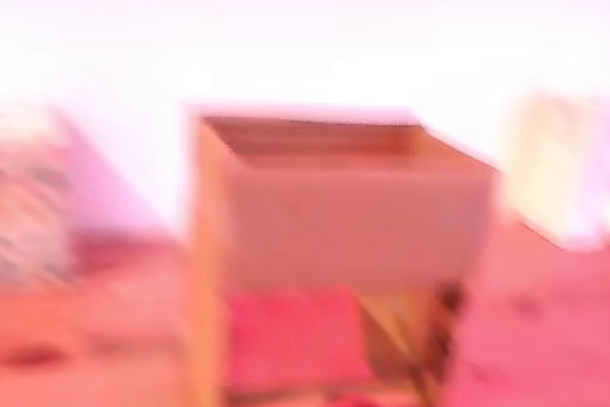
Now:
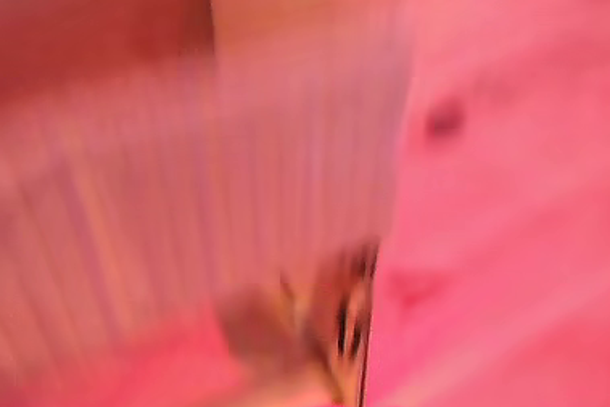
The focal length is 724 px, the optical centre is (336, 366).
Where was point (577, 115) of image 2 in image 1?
out of view
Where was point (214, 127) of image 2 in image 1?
[409, 177]
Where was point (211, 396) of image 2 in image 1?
[347, 382]
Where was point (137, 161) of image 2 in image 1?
[374, 181]
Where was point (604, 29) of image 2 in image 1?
out of view
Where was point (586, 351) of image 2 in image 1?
out of view
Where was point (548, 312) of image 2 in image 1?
[576, 400]
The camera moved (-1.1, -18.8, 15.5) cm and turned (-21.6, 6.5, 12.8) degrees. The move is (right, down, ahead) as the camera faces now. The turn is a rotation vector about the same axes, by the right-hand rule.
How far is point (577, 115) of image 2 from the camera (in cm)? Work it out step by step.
Match in image 1: out of view, so can't triangulate
Estimated depth ≈ 49.1 cm
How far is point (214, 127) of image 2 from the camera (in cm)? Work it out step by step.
Match in image 1: (409, 177)
Lens distortion: small
With the camera's turn undone = (409, 177) rotated by (21.6, -6.5, -12.8) degrees = (245, -166)
Shift in y = -166 - 127 = -293 px
Pixels from centre = -166 - 366 = -532 px
Depth = (focal length · move down - pixels from centre · move ahead) / shift = (724 · (-18.8) - (-532) · 15.5) / (-293) = (-13611.2 - (-8246)) / (-293) = -5365.2 / (-293) = 18.3 cm
